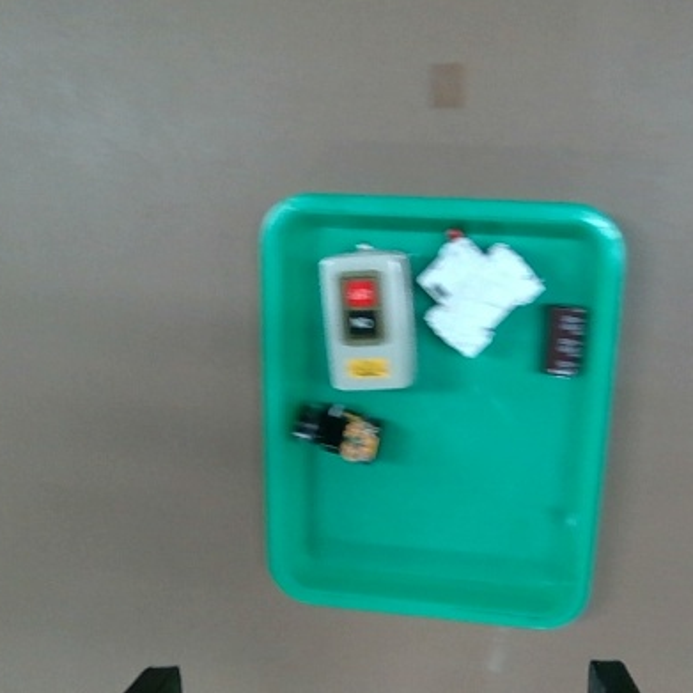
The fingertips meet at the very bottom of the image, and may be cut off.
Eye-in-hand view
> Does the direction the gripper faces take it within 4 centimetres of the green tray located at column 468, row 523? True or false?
false
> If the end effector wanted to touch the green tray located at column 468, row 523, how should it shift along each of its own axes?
4.0 centimetres right / 6.2 centimetres down / 40.5 centimetres forward
